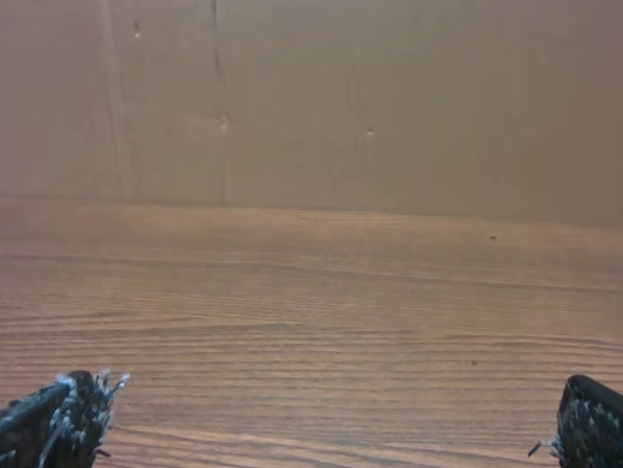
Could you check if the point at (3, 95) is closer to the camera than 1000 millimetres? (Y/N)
Y
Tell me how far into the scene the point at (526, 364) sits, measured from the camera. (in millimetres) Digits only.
368
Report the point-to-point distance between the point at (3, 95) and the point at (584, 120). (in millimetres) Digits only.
757
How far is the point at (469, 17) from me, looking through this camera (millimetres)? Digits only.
526
